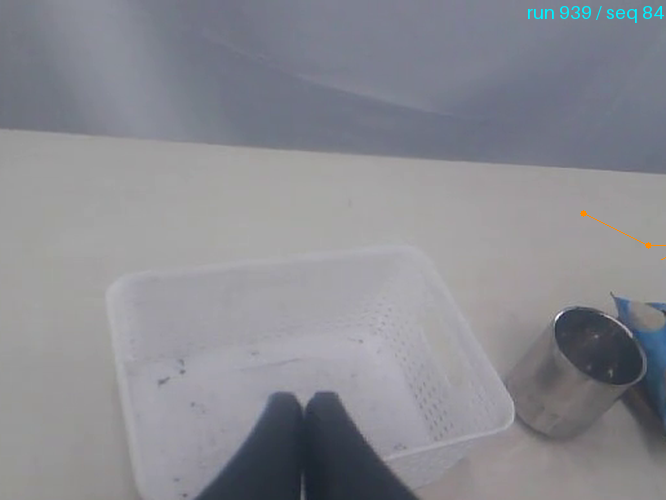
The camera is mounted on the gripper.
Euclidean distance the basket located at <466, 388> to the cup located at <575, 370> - 7.4 centimetres.
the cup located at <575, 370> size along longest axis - 10.1 centimetres.
